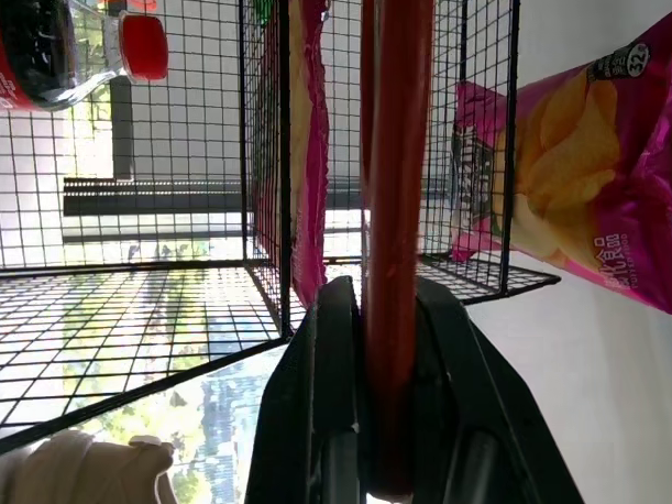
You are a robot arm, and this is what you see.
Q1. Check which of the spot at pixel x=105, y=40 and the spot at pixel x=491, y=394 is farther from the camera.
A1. the spot at pixel x=105, y=40

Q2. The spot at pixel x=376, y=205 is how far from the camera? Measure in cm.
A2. 6.3 cm

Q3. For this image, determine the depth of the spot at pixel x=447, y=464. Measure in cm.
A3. 6.2 cm

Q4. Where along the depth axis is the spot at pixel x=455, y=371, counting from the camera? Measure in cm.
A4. 6.4 cm

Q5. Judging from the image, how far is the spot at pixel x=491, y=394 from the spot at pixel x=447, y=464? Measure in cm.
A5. 1.2 cm

